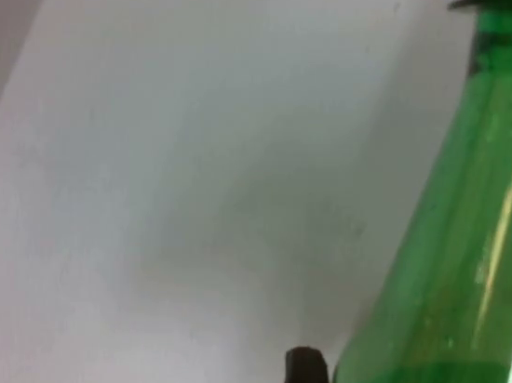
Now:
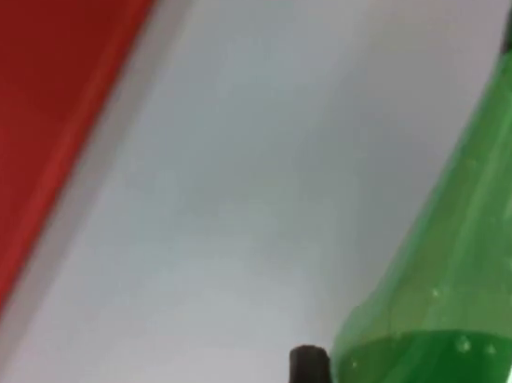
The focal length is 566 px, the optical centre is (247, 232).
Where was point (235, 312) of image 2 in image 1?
[213, 369]
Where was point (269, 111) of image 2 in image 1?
[260, 12]
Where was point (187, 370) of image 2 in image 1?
out of view
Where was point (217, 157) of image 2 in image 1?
[167, 105]
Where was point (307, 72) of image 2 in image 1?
out of view
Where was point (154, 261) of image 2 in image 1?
[69, 290]
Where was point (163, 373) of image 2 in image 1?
out of view
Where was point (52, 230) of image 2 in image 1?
out of view
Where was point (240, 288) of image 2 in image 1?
[219, 330]
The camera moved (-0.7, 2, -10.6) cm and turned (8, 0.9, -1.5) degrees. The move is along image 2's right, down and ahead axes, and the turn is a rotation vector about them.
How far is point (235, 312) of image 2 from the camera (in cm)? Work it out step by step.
In image 1: (213, 369)
Lens distortion: small
Without the rotation = (213, 369) rotated by (-8, -0.9, 1.5) degrees = (197, 455)
Disparity in y = 455 - 312 = 143 px
Pixels from centre = 455 - 232 = 223 px
Depth = (focal length * move down - pixels from centre * move ahead) / disparity = (566 * 2 - 223 * (-10.6)) / 143 = (1132 - (-2363.8)) / 143 = 3495.8 / 143 = 24.4 cm
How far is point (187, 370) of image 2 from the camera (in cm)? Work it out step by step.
In image 1: out of view, so can't triangulate
Depth ~ 24.9 cm
